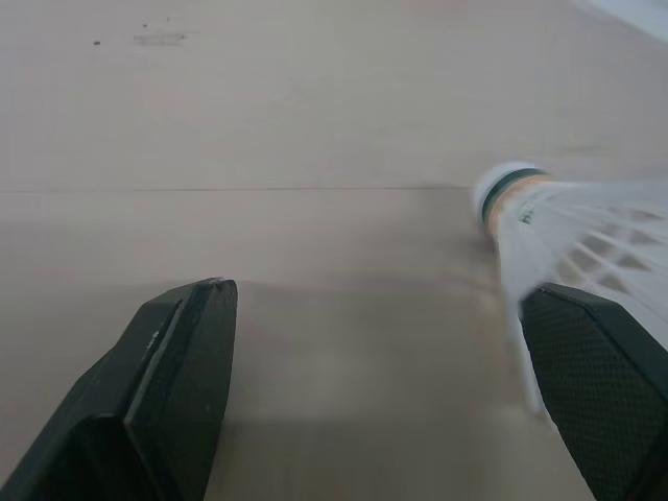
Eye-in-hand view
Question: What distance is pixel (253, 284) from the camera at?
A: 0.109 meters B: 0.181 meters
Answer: A

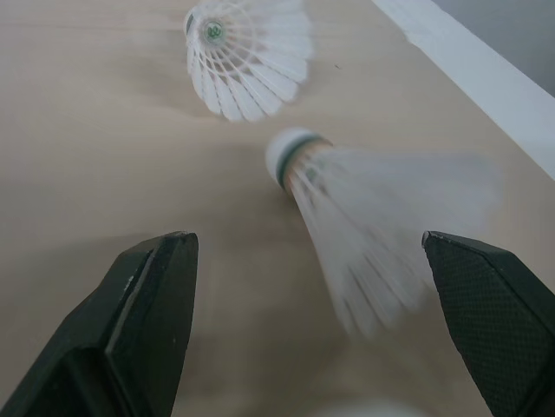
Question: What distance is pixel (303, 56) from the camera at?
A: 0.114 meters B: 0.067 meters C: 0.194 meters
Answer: C

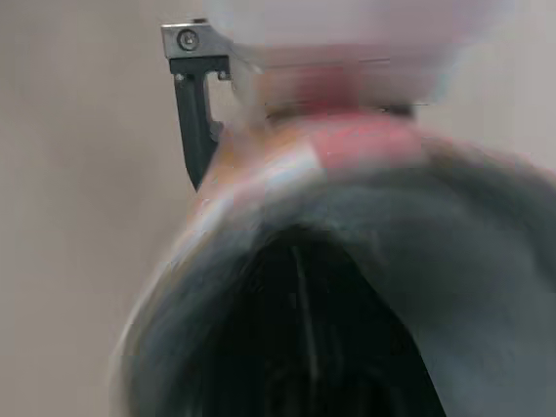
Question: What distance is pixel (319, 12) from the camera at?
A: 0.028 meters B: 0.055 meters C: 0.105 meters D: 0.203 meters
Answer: B

